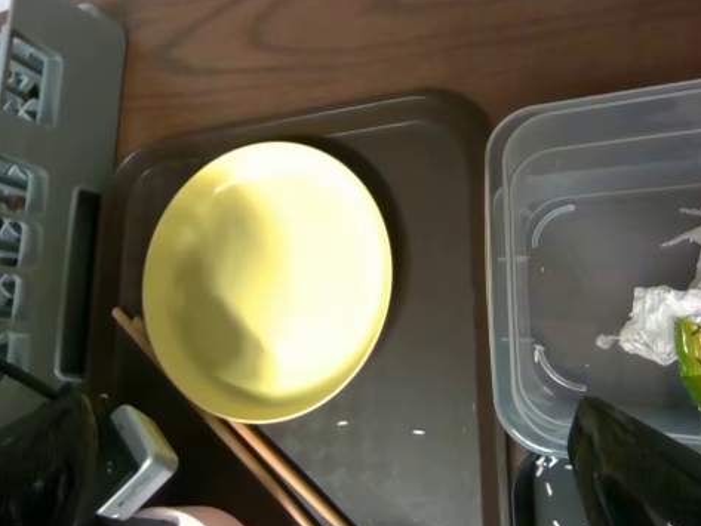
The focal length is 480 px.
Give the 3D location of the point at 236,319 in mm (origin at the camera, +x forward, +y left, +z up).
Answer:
(334, 80, -39)

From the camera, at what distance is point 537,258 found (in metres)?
0.28

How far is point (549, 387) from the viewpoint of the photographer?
0.26 m

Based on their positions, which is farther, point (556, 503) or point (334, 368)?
point (334, 368)

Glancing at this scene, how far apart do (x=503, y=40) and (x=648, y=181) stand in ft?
0.41

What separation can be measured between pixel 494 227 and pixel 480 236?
0.311 ft

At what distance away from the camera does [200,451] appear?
327mm

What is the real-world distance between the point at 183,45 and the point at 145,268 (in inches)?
7.86

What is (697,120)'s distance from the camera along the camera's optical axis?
19.8 centimetres

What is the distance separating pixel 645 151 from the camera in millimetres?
233

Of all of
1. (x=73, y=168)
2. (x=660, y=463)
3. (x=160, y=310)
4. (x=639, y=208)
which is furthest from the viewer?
(x=73, y=168)

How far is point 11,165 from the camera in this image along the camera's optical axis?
1.075ft

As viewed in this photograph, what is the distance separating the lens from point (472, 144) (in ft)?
0.99

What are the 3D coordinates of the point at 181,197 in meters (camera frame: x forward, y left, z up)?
(0.346, 0.124, 0.048)

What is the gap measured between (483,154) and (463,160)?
0.041 feet

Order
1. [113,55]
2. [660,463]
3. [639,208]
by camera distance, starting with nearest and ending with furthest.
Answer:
[660,463] → [639,208] → [113,55]

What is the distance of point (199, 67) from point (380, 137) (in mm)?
179

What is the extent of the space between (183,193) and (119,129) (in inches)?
4.83

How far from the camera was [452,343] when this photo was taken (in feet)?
0.94

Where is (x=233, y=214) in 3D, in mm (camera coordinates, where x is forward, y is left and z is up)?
(348, 86, 36)

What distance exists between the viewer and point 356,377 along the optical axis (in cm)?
30.1

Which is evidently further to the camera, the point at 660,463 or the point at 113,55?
the point at 113,55

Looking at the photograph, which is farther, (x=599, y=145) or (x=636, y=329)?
(x=636, y=329)
